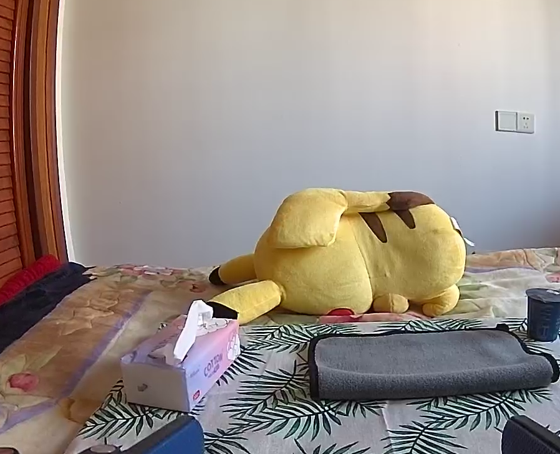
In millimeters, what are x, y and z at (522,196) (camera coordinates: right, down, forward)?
(975, -156, 1712)

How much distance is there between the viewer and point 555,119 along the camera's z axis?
1.646 metres

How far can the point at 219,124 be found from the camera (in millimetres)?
1805

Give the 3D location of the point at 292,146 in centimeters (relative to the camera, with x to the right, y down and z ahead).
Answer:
(4.4, -31.6, 179.2)

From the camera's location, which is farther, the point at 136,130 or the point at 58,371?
the point at 136,130

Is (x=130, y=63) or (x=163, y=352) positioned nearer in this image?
(x=163, y=352)

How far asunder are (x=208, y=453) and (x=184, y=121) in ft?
5.265

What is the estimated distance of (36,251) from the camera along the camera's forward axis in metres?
0.926

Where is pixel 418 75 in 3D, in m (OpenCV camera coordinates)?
(0.511, -0.608, 1.694)

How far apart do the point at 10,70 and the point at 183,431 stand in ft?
3.250

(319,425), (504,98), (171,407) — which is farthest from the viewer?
(504,98)

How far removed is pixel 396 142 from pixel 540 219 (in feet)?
2.250

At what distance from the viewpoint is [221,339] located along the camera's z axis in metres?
0.536

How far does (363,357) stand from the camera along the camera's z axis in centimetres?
54.8

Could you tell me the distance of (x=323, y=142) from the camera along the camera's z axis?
1.776 meters

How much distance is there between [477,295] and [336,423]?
53.7 cm

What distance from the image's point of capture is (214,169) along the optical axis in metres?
1.836

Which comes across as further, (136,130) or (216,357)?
(136,130)

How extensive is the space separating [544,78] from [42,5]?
1774mm

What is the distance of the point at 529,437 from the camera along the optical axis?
0.095 metres

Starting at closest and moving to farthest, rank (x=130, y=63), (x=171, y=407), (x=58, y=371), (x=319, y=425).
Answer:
(x=319, y=425) < (x=171, y=407) < (x=58, y=371) < (x=130, y=63)

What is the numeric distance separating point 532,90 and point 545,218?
1.787 feet

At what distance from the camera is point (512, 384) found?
1.461 feet
